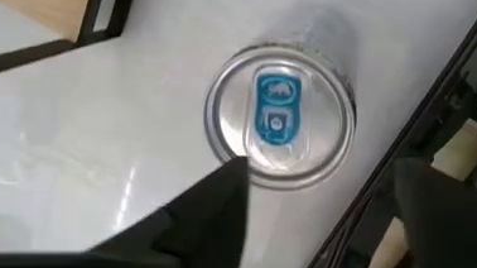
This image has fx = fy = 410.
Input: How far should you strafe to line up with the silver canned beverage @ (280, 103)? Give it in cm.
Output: Left: 1.3 centimeters.
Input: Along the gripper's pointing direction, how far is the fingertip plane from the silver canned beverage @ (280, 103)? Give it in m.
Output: 0.029 meters.
